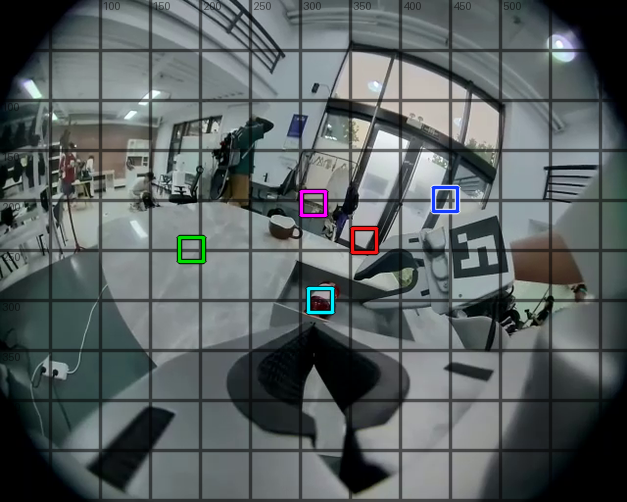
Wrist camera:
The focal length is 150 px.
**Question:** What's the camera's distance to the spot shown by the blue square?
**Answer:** ~207.5cm

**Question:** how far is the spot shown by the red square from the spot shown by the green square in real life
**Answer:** ~286.5cm

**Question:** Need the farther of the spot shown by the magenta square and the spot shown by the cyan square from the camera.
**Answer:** the spot shown by the magenta square

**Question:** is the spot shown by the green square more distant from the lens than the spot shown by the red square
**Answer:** nope

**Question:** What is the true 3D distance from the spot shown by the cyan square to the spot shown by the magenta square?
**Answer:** ~278.4cm

